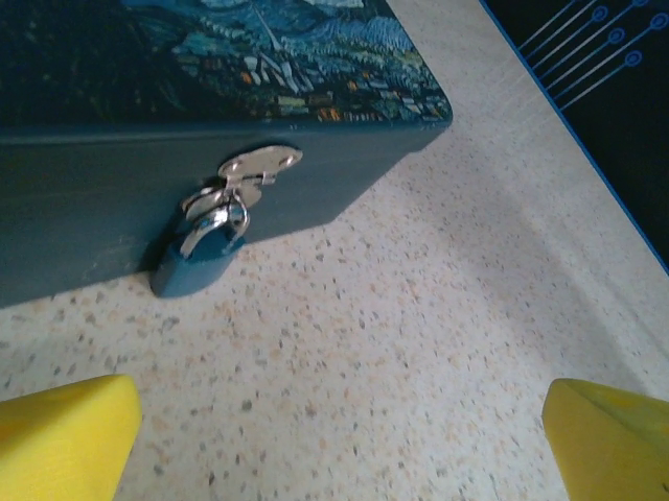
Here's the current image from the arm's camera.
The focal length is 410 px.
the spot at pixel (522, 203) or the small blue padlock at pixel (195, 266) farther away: The spot at pixel (522, 203).
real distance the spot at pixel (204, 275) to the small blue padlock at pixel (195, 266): 0.010 m.
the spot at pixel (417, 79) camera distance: 0.142 m.
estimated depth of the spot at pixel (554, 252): 0.327 m.
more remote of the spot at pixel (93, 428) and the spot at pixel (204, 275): The spot at pixel (204, 275).
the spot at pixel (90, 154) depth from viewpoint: 0.066 m.
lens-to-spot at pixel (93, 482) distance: 0.079 m.
